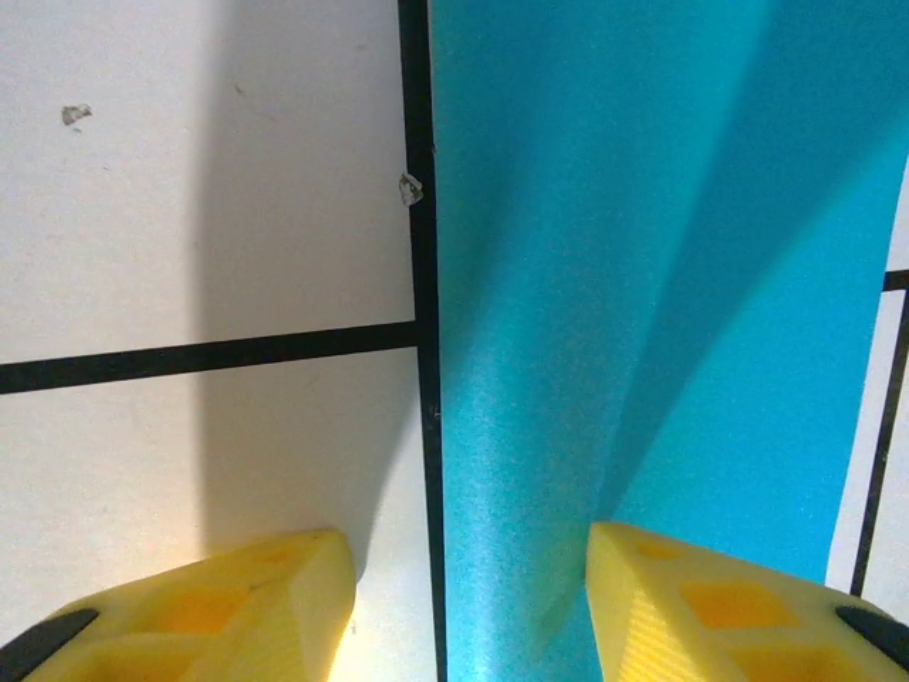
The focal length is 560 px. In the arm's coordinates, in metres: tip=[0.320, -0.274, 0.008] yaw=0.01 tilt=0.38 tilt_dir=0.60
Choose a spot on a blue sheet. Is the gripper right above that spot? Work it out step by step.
Blue sheet: pixel (671, 174)
Where the gripper would land: (457, 543)
Error right in the picture ≈ 0.036 m
Error up in the picture ≈ 0.061 m
Picture right, in the arm's axes = (cos(yaw), sin(yaw)) = (cos(0.01), sin(0.01)) = (1.000, 0.010)
Picture up, in the arm's axes = (-sin(yaw), cos(yaw)) = (-0.010, 1.000)
Move = error right · picture right + error up · picture up = 0.036 · (1.000, 0.010) + 0.061 · (-0.010, 1.000) = (0.035, 0.061) m
Goal = tip + move = (0.320, -0.274) + (0.035, 0.061) = (0.355, -0.213) m
Length of the move = √(0.035² + 0.061²) = 0.070 m
Lined up (within 0.02 m)? 0.070 ≥ 0.02, so no
